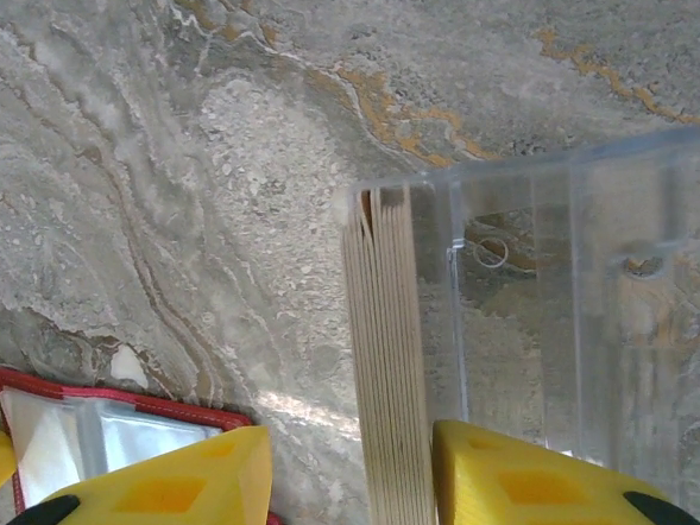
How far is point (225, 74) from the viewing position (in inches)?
6.22

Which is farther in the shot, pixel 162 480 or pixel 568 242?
pixel 568 242

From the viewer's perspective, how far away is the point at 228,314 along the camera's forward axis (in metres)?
0.175

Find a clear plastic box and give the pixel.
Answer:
(581,282)

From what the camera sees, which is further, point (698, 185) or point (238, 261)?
point (238, 261)

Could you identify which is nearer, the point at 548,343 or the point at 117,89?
the point at 548,343

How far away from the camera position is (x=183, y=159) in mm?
171

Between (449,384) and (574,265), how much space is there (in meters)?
0.052

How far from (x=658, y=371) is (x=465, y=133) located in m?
0.083

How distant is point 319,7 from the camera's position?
14.2 cm

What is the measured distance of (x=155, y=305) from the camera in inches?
7.42

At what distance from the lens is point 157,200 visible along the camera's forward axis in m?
0.178

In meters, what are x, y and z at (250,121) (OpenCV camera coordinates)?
(-0.034, -0.048, 0.158)

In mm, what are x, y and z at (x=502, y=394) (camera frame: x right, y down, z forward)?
(46, 40, 141)

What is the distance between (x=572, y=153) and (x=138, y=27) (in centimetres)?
15.4

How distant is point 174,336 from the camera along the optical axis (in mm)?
187

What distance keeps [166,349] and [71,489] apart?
12.8 cm

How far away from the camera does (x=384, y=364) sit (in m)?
0.085
